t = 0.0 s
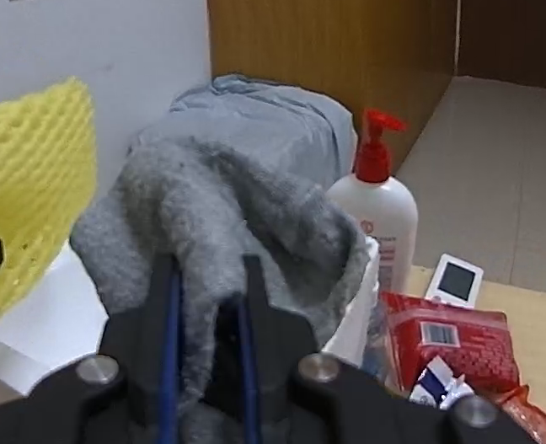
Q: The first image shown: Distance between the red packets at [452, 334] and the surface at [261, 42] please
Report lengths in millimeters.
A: 1531 mm
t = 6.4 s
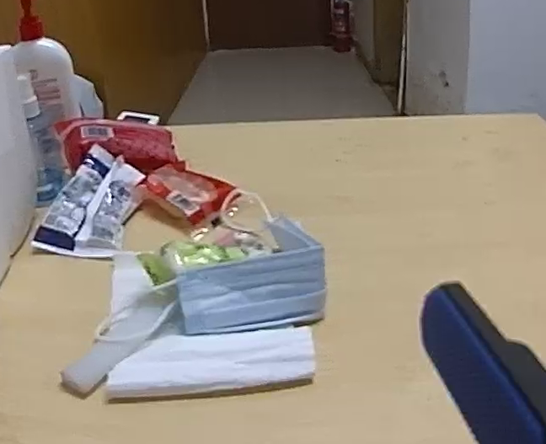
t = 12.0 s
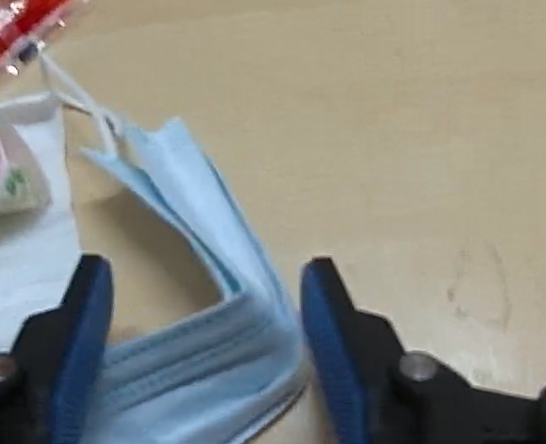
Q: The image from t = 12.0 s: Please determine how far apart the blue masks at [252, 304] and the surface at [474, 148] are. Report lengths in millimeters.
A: 101 mm
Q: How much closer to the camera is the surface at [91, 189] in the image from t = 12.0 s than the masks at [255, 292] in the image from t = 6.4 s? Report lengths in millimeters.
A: 141 mm
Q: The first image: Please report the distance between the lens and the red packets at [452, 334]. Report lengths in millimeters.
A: 370 mm
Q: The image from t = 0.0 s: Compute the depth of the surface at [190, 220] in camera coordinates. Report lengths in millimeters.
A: 114 mm
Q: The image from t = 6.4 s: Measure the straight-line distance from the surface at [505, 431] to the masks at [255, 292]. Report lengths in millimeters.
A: 243 mm
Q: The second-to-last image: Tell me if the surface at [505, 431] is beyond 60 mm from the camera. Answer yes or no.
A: yes
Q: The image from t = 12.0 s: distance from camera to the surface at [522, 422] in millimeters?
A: 78 mm
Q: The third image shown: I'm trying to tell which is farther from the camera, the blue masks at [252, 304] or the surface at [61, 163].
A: the surface at [61, 163]
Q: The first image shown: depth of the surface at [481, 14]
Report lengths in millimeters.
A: 3504 mm
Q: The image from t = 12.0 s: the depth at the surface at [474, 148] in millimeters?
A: 171 mm
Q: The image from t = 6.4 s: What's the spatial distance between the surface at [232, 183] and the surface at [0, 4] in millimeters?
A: 1599 mm
